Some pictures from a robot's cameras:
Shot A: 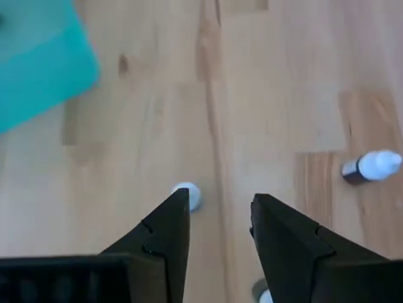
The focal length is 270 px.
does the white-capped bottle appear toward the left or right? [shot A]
right
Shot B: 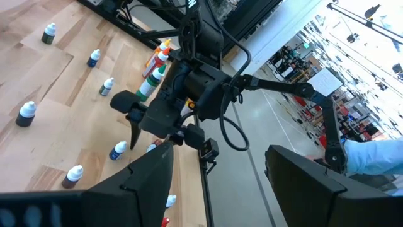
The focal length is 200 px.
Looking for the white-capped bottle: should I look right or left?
left
